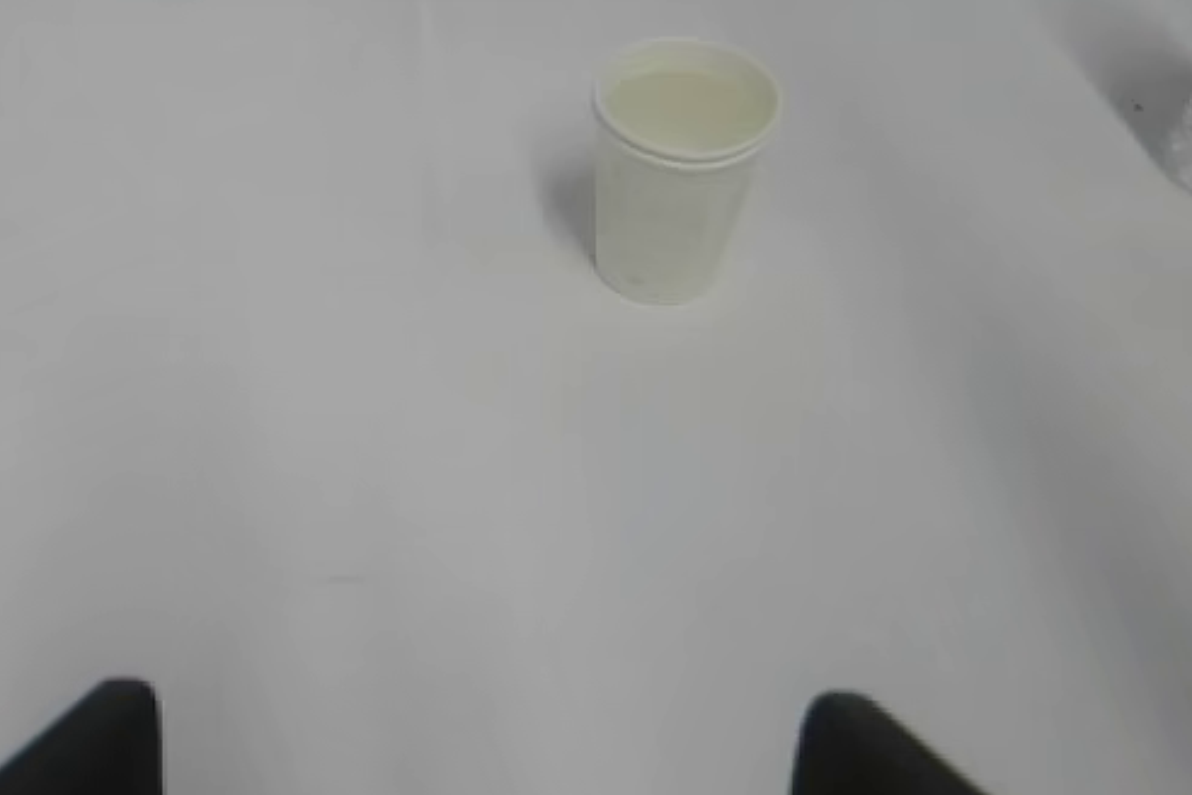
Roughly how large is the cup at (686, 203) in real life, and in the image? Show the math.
Real size ≈ 10.1 cm
Endpoints: (686, 39), (686, 299)
Apparent size = 299 - 39 = 260 px
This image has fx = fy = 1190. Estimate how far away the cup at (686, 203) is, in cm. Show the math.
Depth = focal length × real size / apparent size = 1190 × 10.1 / 260 = 46.2 cm
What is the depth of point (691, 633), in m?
0.39
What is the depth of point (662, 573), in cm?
40.9
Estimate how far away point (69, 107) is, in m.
0.58
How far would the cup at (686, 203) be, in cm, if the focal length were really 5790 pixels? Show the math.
Depth = focal length × real size / apparent size = 5790 × 10.1 / 260 = 224.9 cm
